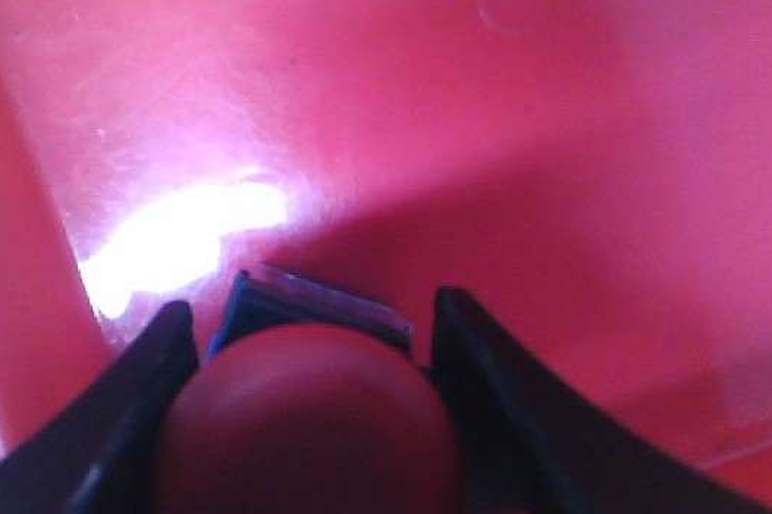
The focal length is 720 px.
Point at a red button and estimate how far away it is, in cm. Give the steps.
Location: (310, 422)
Opposite edges: (166, 424), (451, 424)
Apparent size = 451 - 166 = 285 px
Physical size: about 3.0 cm
Distance = focal length * physical size / apparent size = 720 * 3.0 / 285 = 7.6 cm
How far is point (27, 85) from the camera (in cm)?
16.7
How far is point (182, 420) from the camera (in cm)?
7.9
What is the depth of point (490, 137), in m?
0.163
